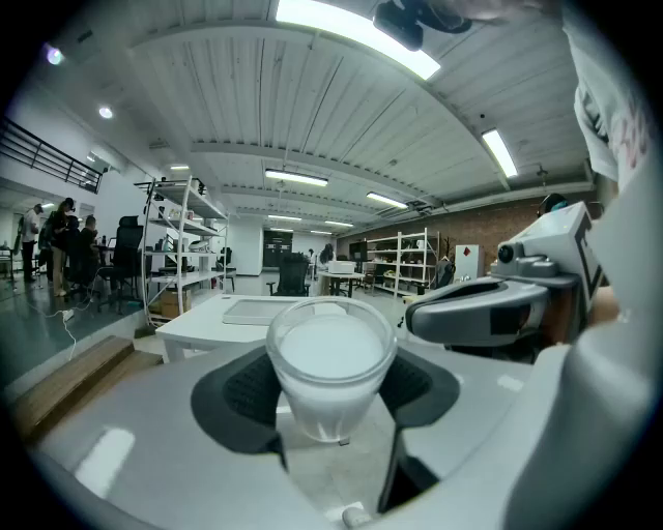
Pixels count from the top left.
Camera-to-flat grey rectangular tray at pixel x=254, y=308 range? Use a full sentence.
The distance between the lens and the flat grey rectangular tray at pixel x=254, y=308 is 0.53 m.
From this vantage point, how far off is the spot at x=304, y=204? Use a full sentence.
The camera is separated from the spot at x=304, y=204 by 4.00 m.
How far do you reckon the spot at x=413, y=252 is from the spot at x=244, y=167? Use a full sentence.
The actual distance between the spot at x=413, y=252 and the spot at x=244, y=167 is close to 3.91 m.
